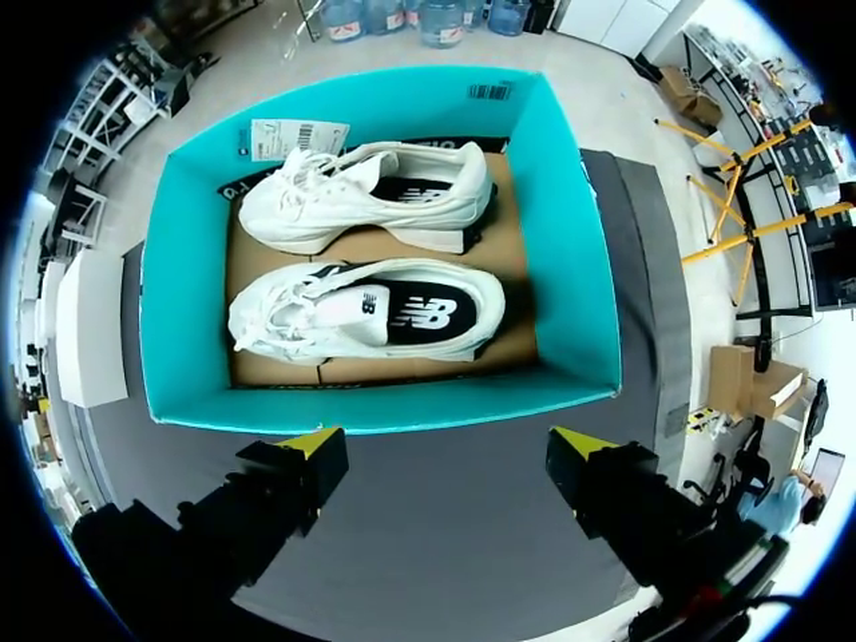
The width of the shoe at column 396, row 308 is 7.2 cm.
In camera coordinates, the teal shoebox has a depth of 20.5 cm.
The distance from the paper tag at column 274, row 137 to the shoe at column 396, row 308 is 23.5 cm.
